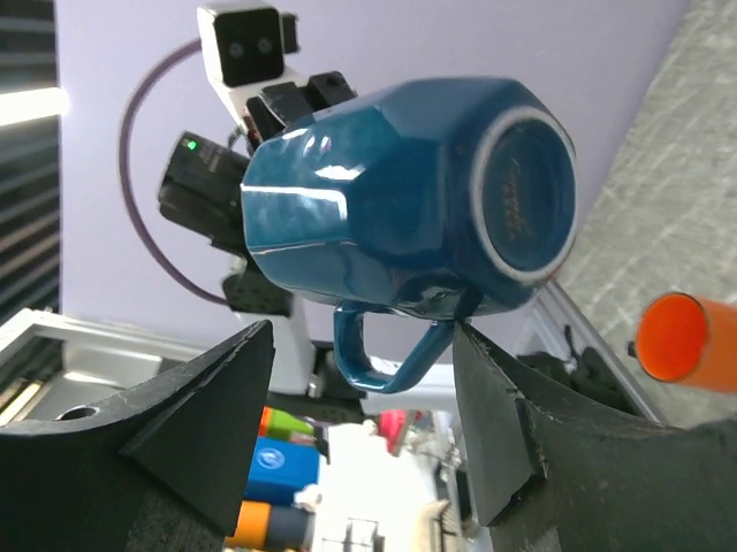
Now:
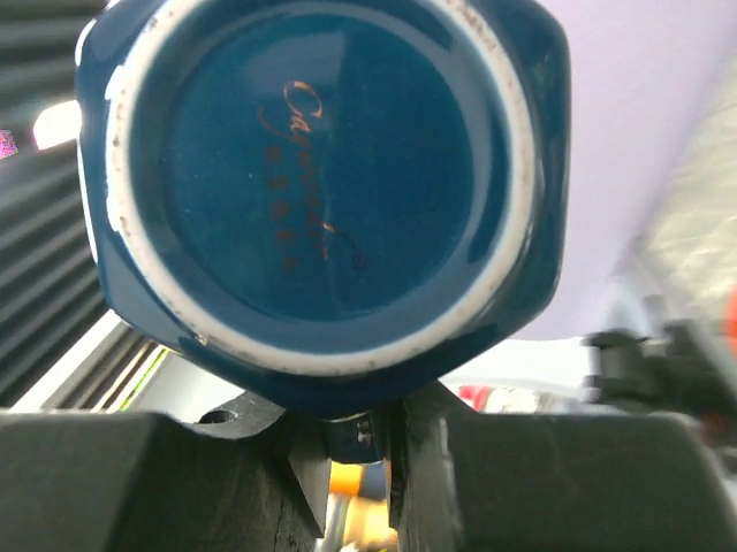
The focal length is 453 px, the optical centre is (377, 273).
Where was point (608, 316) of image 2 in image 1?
[528, 344]
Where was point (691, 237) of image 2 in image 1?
[602, 275]
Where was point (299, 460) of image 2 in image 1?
on the gripper
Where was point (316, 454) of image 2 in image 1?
on the gripper
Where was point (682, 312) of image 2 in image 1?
[594, 340]
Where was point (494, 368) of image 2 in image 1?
[435, 385]
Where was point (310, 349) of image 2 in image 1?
moved
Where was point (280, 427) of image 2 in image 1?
on the gripper
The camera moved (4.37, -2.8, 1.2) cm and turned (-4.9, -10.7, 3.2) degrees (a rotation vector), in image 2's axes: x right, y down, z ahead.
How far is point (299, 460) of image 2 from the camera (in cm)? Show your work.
Same point in image 1: it moves with the camera, so can't triangulate
Estimated depth ≈ 8.0 cm
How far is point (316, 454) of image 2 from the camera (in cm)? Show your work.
Same point in image 1: it moves with the camera, so can't triangulate
Estimated depth ≈ 9.7 cm
